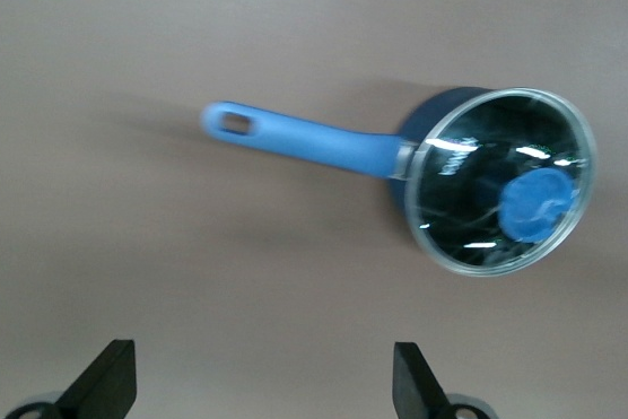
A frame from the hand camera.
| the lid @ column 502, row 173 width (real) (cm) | 17 |
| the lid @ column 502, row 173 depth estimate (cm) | 36 |
